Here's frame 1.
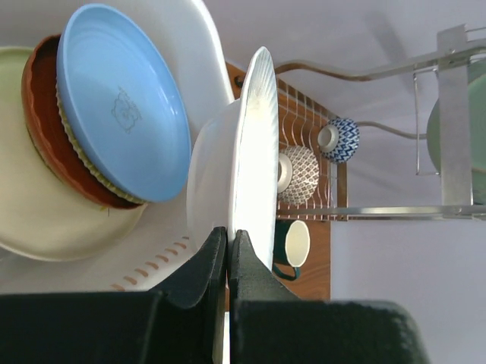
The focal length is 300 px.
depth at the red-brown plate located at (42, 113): 21.7 centimetres
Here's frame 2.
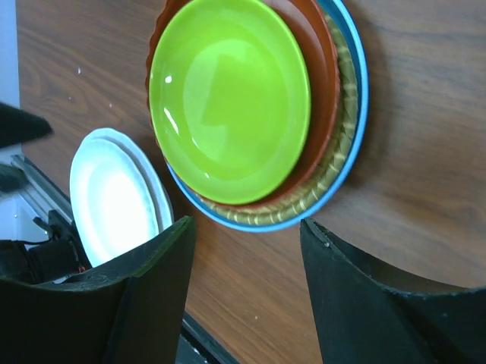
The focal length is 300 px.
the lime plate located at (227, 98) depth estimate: 22.8 centimetres
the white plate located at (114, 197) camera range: 35.4 centimetres
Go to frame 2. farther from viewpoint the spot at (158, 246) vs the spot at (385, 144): the spot at (385, 144)
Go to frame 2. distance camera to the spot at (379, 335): 6.1 centimetres
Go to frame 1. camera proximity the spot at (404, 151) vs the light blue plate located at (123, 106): the light blue plate located at (123, 106)
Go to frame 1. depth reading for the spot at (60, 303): 3.3 centimetres
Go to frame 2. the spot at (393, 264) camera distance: 20.9 centimetres
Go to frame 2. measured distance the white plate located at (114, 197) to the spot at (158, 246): 28.3 centimetres
